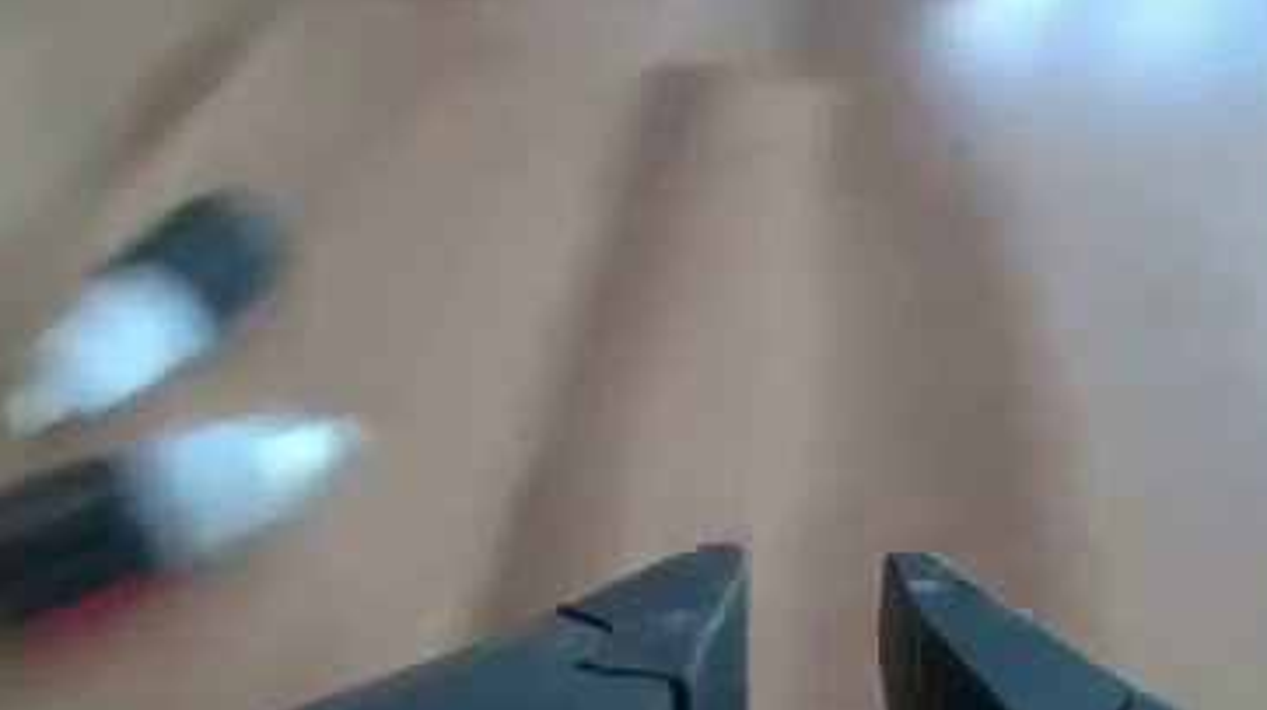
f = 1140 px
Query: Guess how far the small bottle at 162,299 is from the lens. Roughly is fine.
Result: About 0.18 metres from the camera.
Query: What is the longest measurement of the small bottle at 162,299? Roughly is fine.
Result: 0.05 metres, roughly.
